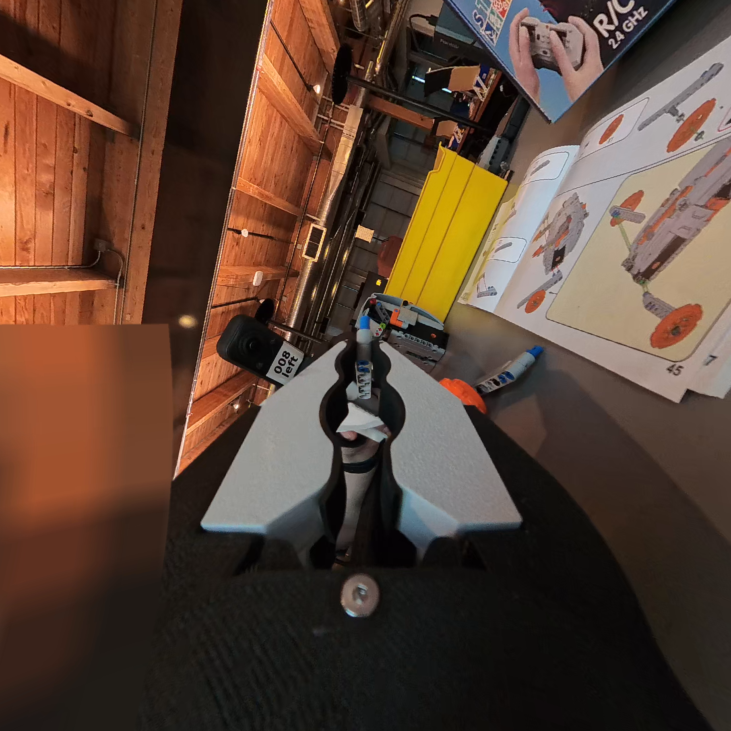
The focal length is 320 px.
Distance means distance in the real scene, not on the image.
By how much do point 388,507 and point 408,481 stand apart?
1.0 centimetres

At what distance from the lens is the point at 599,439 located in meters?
0.11

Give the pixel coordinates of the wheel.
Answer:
(464, 395)

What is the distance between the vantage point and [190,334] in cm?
334.4

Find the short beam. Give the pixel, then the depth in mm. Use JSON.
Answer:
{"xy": [508, 370], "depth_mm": 169}

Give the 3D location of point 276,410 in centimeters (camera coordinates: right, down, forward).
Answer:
(-2.6, 1.3, 9.3)

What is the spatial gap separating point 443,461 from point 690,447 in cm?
6.4

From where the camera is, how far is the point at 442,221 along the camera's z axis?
44.6 cm

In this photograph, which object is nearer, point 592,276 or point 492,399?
point 592,276

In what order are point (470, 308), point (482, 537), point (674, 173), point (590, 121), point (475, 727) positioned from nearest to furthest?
point (475, 727), point (482, 537), point (674, 173), point (590, 121), point (470, 308)

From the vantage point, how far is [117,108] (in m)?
2.61

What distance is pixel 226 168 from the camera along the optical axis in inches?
107.92

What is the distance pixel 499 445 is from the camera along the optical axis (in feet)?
0.27

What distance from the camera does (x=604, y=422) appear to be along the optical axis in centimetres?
11.3

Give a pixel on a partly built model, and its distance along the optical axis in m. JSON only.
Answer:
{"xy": [406, 330], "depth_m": 0.419}

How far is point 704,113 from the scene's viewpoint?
0.12 meters

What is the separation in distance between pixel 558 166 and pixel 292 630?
0.30 m

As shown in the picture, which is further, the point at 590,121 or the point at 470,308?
the point at 470,308

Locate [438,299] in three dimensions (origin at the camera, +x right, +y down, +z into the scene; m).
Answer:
(0.110, -0.098, 0.485)

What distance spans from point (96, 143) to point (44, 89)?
0.73m
